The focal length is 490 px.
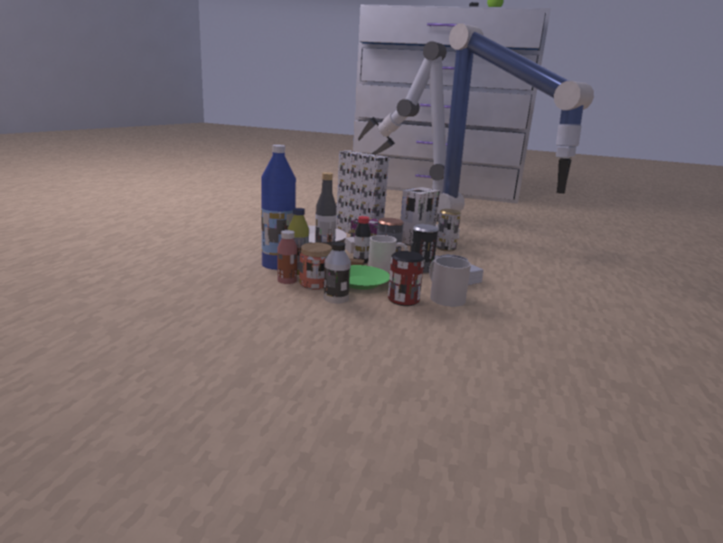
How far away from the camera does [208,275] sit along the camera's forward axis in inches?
47.35

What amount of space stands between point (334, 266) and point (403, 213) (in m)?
0.55

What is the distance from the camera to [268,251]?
4.121 ft

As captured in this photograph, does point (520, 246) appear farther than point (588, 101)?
Yes

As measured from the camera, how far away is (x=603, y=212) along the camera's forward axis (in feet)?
7.44

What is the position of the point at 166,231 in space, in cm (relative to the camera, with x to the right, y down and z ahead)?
(-61.6, -12.7, 154.3)

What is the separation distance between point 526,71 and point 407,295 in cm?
73.2

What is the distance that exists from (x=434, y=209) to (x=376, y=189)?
199 mm

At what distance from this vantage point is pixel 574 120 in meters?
1.26

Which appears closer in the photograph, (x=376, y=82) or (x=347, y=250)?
(x=347, y=250)

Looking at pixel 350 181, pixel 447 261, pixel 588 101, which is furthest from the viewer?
pixel 350 181

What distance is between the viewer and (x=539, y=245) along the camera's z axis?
5.412 ft

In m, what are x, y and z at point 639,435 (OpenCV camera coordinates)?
(0.403, 0.238, 0.707)

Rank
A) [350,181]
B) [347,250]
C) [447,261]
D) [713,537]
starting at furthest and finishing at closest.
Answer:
[350,181] > [347,250] > [447,261] > [713,537]

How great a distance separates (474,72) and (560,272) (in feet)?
3.98

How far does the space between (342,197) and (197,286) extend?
0.66 meters

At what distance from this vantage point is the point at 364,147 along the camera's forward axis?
2375mm

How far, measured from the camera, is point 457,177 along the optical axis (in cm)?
158.8

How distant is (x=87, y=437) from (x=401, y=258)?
26.27 inches

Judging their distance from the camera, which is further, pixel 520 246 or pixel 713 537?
pixel 520 246

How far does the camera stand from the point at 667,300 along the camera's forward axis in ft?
4.06

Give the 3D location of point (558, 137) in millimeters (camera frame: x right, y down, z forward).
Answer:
(523, -356, 1293)

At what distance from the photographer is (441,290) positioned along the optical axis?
1.11 m
